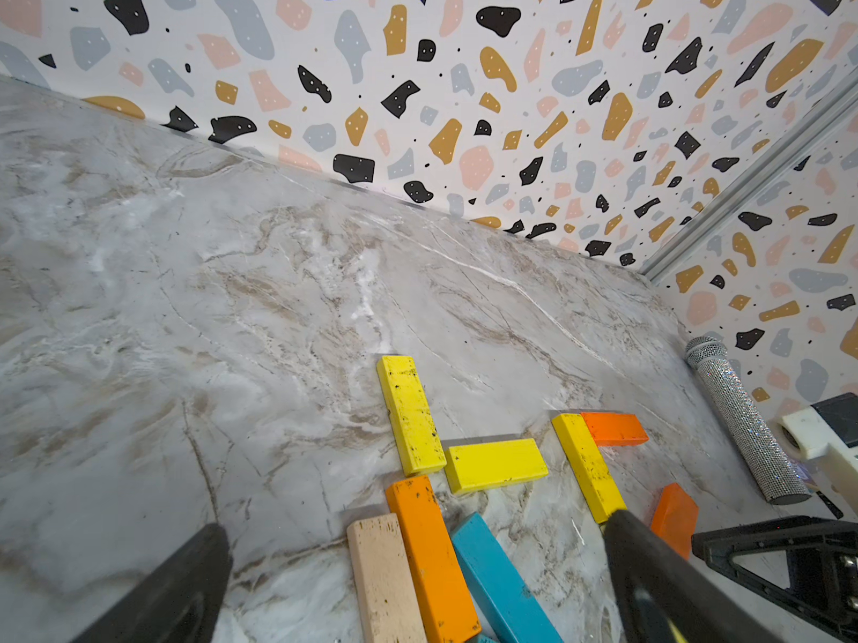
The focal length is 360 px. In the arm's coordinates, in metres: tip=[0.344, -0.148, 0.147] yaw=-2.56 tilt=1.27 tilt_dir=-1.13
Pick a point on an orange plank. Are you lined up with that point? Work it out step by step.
Orange plank: pixel (443, 595)
Spot straight below the gripper: (294, 620)
Error right in the picture ~ 0.080 m
Error up in the picture ~ 0.014 m
Picture right, in the arm's axes = (cos(yaw), sin(yaw)) = (cos(-2.56), sin(-2.56)) = (-0.836, -0.549)
Picture up, in the arm's axes = (-sin(yaw), cos(yaw)) = (0.549, -0.836)
Move = error right * picture right + error up * picture up = 0.080 * (-0.836, -0.549) + 0.014 * (0.549, -0.836) = (-0.059, -0.056) m
Target = tip + move = (0.344, -0.148) + (-0.059, -0.056) = (0.285, -0.204) m
Length of the move = sqrt((-0.059)**2 + (-0.056)**2) = 0.081 m
Lined up (within 0.02 m)? 0.081 >= 0.02, so no
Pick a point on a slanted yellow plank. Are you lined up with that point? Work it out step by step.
Slanted yellow plank: pixel (586, 461)
Spot straight below the gripper: (294, 620)
Error right in the picture ~ 0.231 m
Error up in the picture ~ 0.119 m
Picture right, in the arm's axes = (cos(yaw), sin(yaw)) = (cos(-2.56), sin(-2.56)) = (-0.836, -0.549)
Picture up, in the arm's axes = (-sin(yaw), cos(yaw)) = (0.549, -0.836)
Move = error right * picture right + error up * picture up = 0.231 * (-0.836, -0.549) + 0.119 * (0.549, -0.836) = (-0.128, -0.226) m
Target = tip + move = (0.344, -0.148) + (-0.128, -0.226) = (0.216, -0.374) m
Length of the move = sqrt((-0.128)**2 + (-0.226)**2) = 0.260 m
Lined up (within 0.02 m)? 0.260 >= 0.02, so no
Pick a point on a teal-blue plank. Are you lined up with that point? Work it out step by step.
Teal-blue plank: pixel (515, 614)
Spot straight below the gripper: (294, 620)
Error right in the picture ~ 0.128 m
Error up in the picture ~ 0.008 m
Picture right, in the arm's axes = (cos(yaw), sin(yaw)) = (cos(-2.56), sin(-2.56)) = (-0.836, -0.549)
Picture up, in the arm's axes = (-sin(yaw), cos(yaw)) = (0.549, -0.836)
Move = error right * picture right + error up * picture up = 0.128 * (-0.836, -0.549) + 0.008 * (0.549, -0.836) = (-0.103, -0.077) m
Target = tip + move = (0.344, -0.148) + (-0.103, -0.077) = (0.241, -0.225) m
Length of the move = sqrt((-0.103)**2 + (-0.077)**2) = 0.129 m
Lined up (within 0.02 m)? 0.129 >= 0.02, so no
